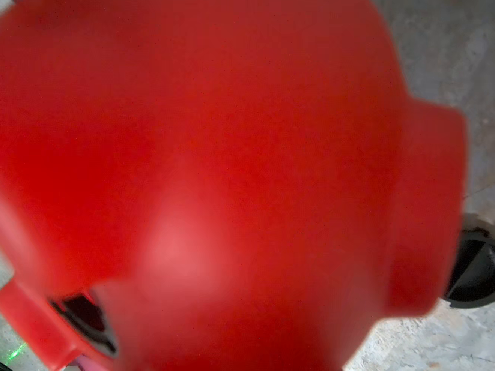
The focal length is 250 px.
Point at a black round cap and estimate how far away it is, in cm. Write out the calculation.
Location: (481, 268)
Edge pixels: (473, 307), (494, 237)
Apparent size = √((494 - 473)² + (307 - 237)²) = 73 px
Physical size ≈ 3.1 cm
Depth = focal length × physical size / apparent size = 250 × 3.1 / 73 = 10.6 cm
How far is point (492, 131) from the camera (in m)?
0.102
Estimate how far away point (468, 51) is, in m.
0.097
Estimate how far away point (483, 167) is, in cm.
10.6
